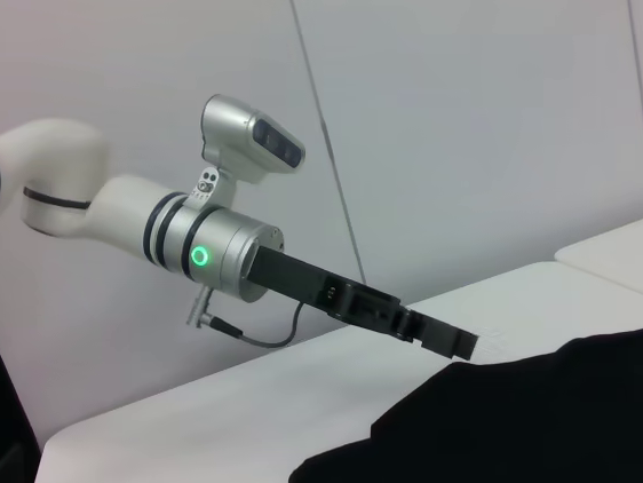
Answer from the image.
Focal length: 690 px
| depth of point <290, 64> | 29.8 in |
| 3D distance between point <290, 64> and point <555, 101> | 12.8 in |
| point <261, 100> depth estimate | 29.9 in |
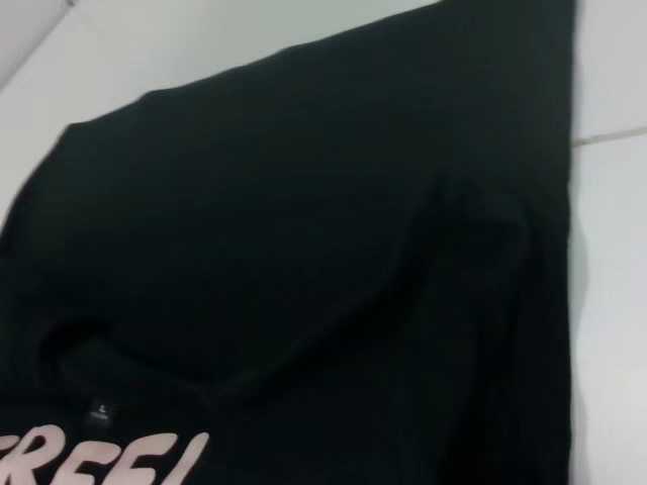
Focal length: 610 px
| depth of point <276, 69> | 22.1 in |
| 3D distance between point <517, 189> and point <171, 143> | 13.4 in |
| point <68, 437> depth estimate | 14.2 in |
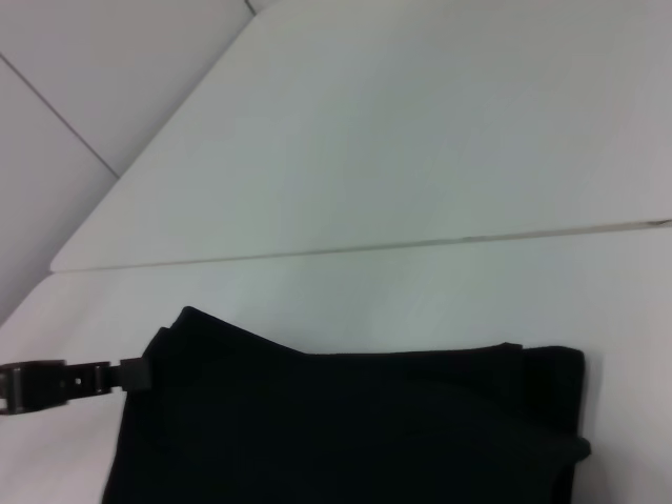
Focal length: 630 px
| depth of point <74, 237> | 32.3 in |
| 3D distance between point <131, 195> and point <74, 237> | 3.6 in |
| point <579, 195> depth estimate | 15.4 in |
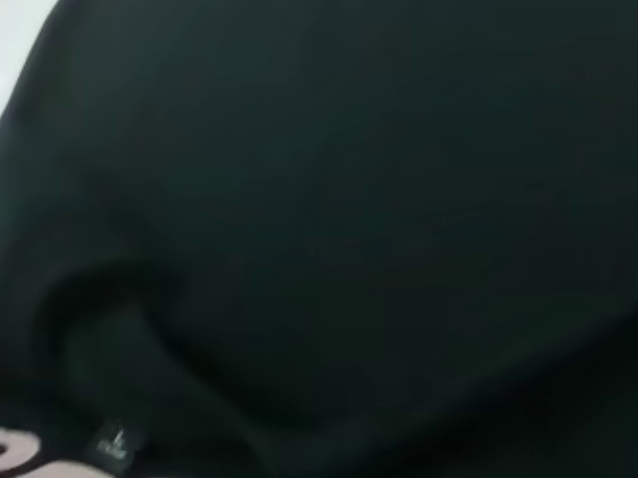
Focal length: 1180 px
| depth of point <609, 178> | 13.2 in |
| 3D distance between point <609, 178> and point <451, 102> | 3.1 in |
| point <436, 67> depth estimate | 16.3 in |
